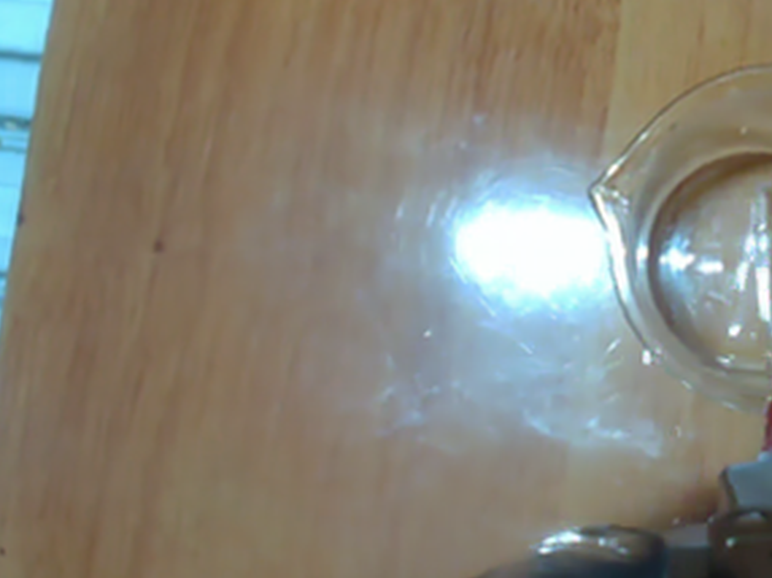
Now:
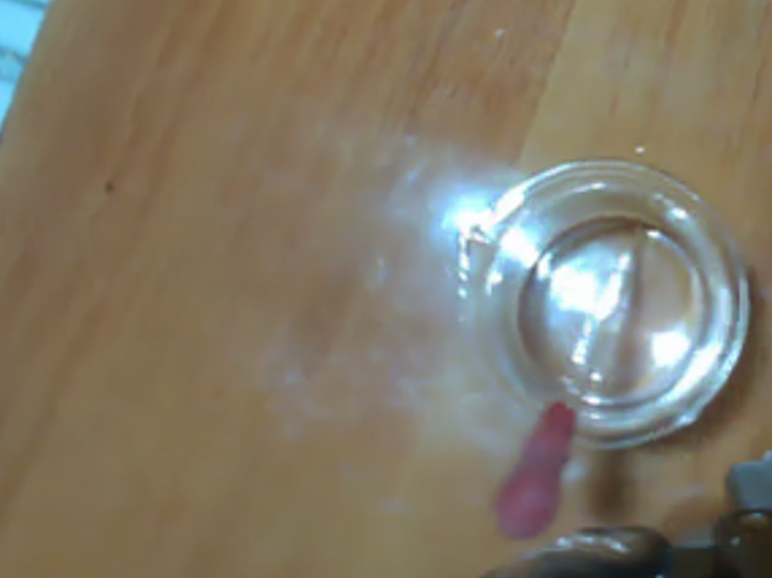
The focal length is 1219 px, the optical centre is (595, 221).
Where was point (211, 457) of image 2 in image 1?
[340, 523]
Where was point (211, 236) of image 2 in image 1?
[284, 275]
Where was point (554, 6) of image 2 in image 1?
out of view
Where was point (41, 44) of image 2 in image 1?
[44, 101]
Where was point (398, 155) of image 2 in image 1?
[473, 139]
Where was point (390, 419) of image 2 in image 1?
[531, 437]
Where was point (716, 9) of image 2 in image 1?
out of view
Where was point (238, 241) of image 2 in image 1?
[316, 275]
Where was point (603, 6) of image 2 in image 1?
out of view
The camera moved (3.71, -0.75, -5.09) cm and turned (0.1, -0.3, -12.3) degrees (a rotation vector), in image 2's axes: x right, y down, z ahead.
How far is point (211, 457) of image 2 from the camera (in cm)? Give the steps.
Match in image 1: (340, 523)
Lens distortion: small
Corrected for the turn = (340, 523) rotated by (-0.1, 0.3, 12.3) degrees = (288, 464)
Parallax in x = 288 - 211 = 77 px
Pixels from centre = 288 - 595 = -307 px
Depth = (focal length * move right - pixels from centre * move ahead) / parallax = (1219 * 3.71 - (-307) * (-5.09)) / 77 = (4522.49 - 1562.63) / 77 = 2959.86 / 77 = 38.4 cm
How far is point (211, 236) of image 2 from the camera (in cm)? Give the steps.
Match in image 1: (284, 275)
Lens distortion: small
Corrected for the turn = (284, 275) rotated by (-0.1, 0.3, 12.3) degrees = (286, 210)
Parallax in x = 286 - 211 = 75 px
Pixels from centre = 286 - 595 = -309 px
Depth = (focal length * move right - pixels from centre * move ahead) / parallax = (1219 * 3.71 - (-309) * (-5.09)) / 75 = (4522.49 - 1572.81) / 75 = 2949.68 / 75 = 39.3 cm
